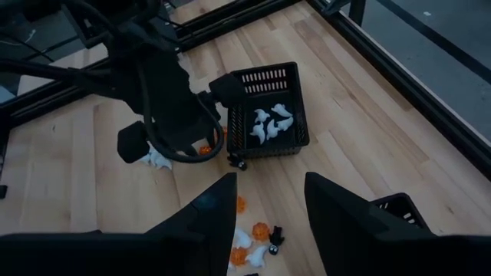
The along-axis distance from the fingertips to the white ghost at pixel <255, 257> works out to fourteen centimetres.
In the gripper's camera frame, the direction toward the white ghost at pixel <255, 257> is down.
